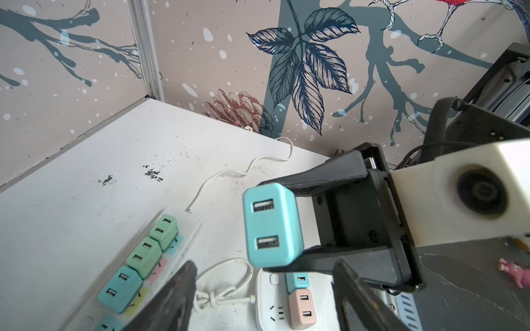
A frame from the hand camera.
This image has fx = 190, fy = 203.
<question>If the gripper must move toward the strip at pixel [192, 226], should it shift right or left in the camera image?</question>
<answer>left</answer>
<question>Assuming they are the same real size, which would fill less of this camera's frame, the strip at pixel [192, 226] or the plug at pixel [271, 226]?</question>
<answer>the strip</answer>
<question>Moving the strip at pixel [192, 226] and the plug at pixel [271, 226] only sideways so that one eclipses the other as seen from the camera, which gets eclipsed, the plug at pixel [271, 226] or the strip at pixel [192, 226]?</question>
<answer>the strip</answer>
